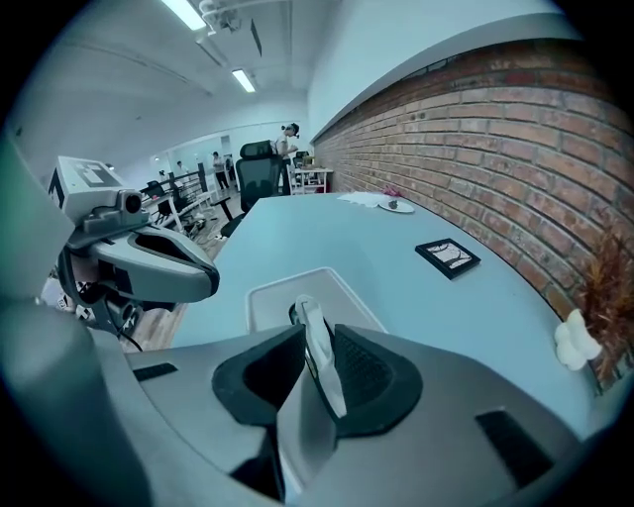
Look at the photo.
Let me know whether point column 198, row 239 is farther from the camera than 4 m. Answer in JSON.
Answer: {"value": false}
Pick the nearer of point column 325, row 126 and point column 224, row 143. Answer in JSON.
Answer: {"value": "point column 325, row 126"}
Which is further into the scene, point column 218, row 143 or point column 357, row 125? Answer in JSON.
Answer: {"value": "point column 218, row 143"}
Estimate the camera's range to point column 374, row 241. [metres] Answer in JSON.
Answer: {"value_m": 0.37}
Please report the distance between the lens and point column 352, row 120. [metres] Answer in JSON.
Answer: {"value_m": 1.22}
